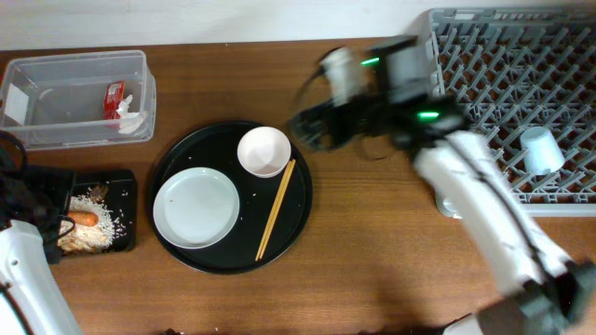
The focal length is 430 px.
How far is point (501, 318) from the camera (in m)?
0.442
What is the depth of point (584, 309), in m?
0.422
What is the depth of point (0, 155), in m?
0.509
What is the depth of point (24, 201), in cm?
45.5
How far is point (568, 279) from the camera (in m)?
0.443
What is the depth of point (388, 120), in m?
0.531
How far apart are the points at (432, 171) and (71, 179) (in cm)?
51.2
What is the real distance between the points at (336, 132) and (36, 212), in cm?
40.2
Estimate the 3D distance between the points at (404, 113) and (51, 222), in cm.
48.8
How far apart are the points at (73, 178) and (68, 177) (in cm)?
0.7
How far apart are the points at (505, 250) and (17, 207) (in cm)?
50.4
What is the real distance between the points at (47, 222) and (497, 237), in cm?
55.2
